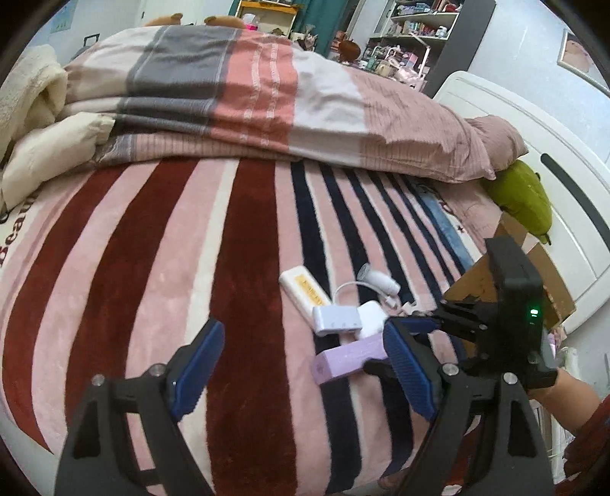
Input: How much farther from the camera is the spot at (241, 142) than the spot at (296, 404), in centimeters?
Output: About 20.9cm.
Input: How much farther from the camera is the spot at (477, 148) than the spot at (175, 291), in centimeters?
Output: About 25.3cm.
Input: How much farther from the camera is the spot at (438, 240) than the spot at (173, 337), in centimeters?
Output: About 27.3cm.
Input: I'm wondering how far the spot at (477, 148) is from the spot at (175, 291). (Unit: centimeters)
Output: About 75.3cm.
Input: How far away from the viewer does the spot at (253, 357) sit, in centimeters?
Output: About 19.9cm.
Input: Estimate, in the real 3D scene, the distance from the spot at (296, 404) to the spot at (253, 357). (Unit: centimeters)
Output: About 5.9cm.
